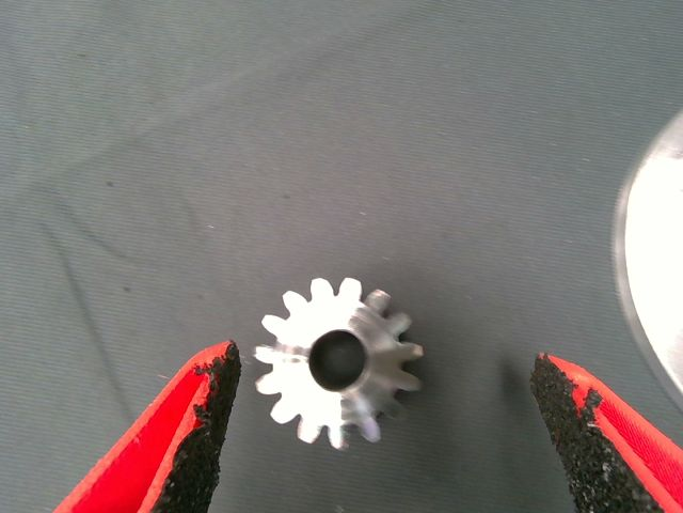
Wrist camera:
Q1. Please determine how far apart the disc at (655,266) and the spot at (14,193) are. [inches] No need to be exact.
A1. around 8 in

Q2. Along the viewing direction, how far away is the disc at (655,266)? [inches] No need to be exact.
A2. around 5 in

Q3. What distance is the spot at (25,446) from the camera at? [inches] No need to be exact.
A3. around 5 in

